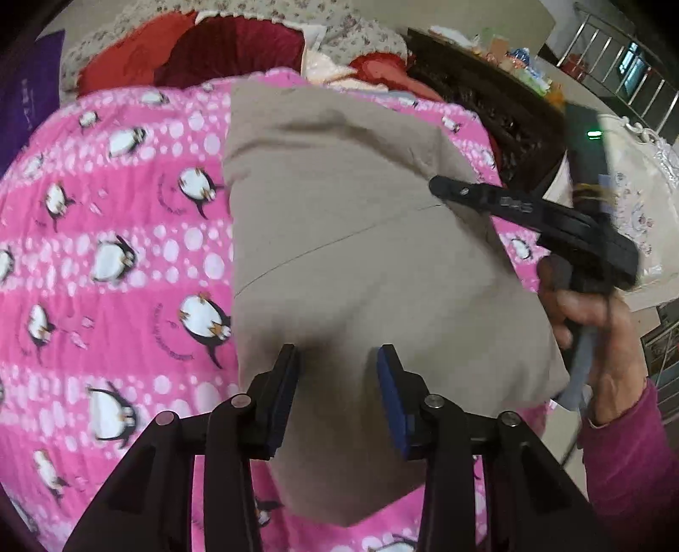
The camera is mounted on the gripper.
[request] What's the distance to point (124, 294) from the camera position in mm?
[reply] Depth: 163 millimeters.
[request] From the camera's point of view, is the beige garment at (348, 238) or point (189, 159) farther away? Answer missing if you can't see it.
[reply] I think point (189, 159).
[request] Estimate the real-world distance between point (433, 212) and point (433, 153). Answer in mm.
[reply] 59 millimeters or so.
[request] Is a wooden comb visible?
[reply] No.
